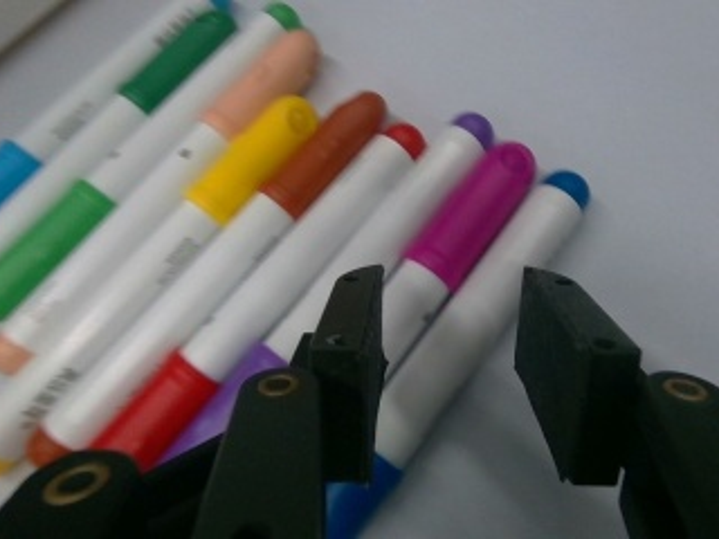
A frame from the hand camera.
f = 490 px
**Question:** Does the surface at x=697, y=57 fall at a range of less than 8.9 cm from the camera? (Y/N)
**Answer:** N

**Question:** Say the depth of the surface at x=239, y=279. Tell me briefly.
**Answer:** 14.0 cm or so.

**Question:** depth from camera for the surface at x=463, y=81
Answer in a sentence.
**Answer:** Its depth is about 16.4 cm.

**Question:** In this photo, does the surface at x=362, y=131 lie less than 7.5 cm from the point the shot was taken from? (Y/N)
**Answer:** N

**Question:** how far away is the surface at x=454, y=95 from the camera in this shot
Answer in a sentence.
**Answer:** It's roughly 16.3 cm from the lens.

